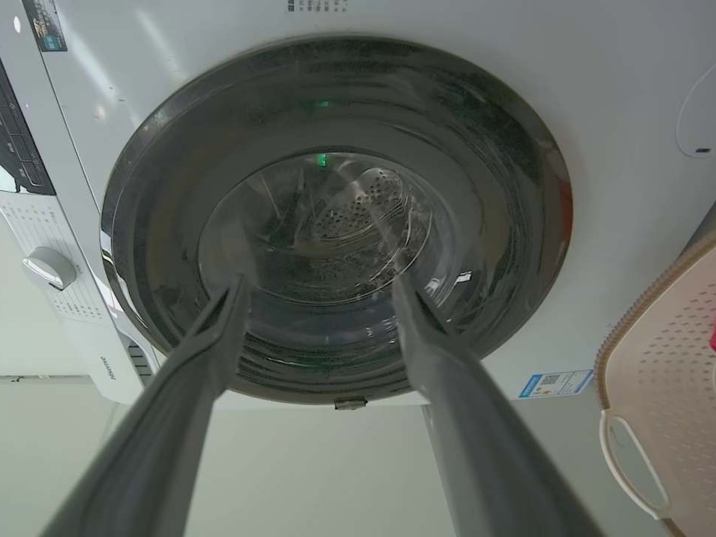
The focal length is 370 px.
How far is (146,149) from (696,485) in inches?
25.62

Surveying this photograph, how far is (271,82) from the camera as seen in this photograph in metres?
0.261

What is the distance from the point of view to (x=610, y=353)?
1.591ft

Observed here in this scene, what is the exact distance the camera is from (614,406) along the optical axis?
0.485m

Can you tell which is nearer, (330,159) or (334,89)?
(334,89)

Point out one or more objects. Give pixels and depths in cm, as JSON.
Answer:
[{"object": "basket", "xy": [670, 351], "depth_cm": 48.4}]

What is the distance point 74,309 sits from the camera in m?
0.438

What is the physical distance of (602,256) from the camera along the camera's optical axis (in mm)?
495

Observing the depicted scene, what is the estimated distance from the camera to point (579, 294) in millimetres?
534

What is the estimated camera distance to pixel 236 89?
0.259 metres

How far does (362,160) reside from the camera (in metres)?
0.389

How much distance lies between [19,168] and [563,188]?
1.719ft

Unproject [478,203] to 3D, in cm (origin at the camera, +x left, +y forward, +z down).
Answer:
(-11.8, 38.3, -6.5)

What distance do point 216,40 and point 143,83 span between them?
73mm

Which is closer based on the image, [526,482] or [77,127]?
[526,482]

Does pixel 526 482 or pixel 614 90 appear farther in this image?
pixel 614 90

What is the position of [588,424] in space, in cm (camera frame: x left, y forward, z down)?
(-42.7, 73.1, 29.1)

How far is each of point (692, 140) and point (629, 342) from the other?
233 millimetres
